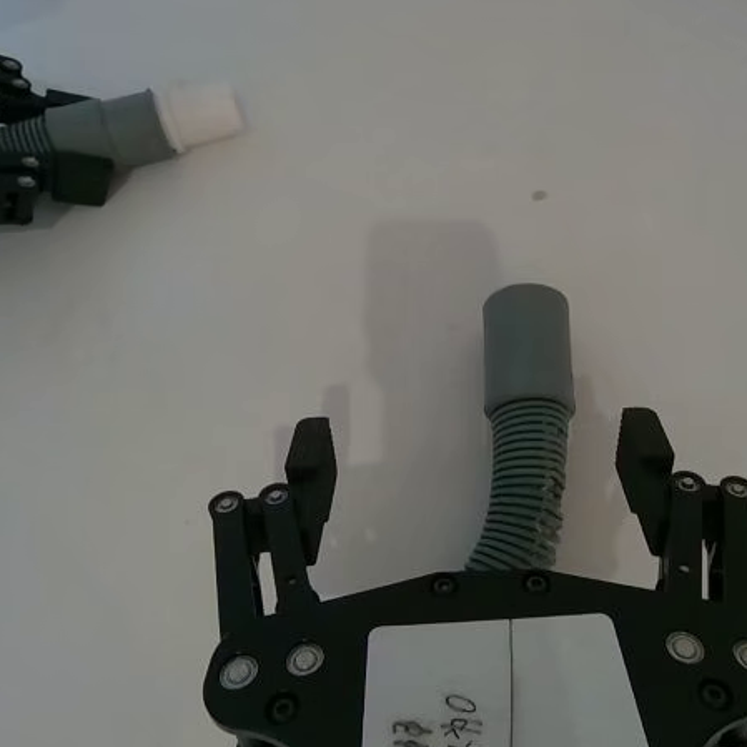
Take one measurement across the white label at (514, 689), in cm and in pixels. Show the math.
Actual span ≈ 4.1 cm
Edges: (366, 689), (631, 689)
Span in pixels = 631 - 366 = 265 px
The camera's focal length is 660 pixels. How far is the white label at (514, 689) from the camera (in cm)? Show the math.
Distance from the camera = focal length * actual span / span in pixels = 660 * 4.1 / 265 = 10.2 cm
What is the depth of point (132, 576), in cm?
20.5
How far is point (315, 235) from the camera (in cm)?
27.2
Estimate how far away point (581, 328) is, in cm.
25.4
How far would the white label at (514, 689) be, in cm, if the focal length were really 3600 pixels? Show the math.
Distance from the camera = focal length * actual span / span in pixels = 3600 * 4.1 / 265 = 55.7 cm
